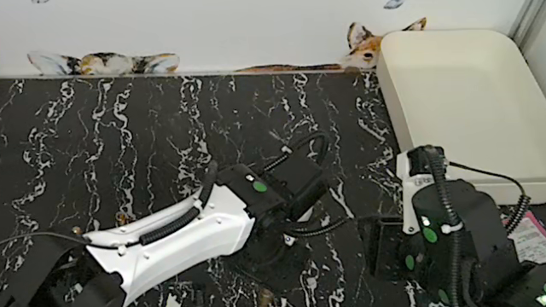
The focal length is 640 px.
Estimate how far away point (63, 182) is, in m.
1.086
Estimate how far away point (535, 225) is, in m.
1.026
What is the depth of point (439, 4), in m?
1.162
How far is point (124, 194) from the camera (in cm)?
106.6
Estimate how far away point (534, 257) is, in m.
0.982
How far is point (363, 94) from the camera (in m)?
1.214
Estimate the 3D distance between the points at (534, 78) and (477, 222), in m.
0.709
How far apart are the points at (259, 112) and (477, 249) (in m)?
0.659
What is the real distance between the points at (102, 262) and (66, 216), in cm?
53.0
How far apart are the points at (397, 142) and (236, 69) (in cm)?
34.6
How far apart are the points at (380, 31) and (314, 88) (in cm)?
16.3
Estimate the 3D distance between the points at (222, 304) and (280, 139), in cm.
33.8
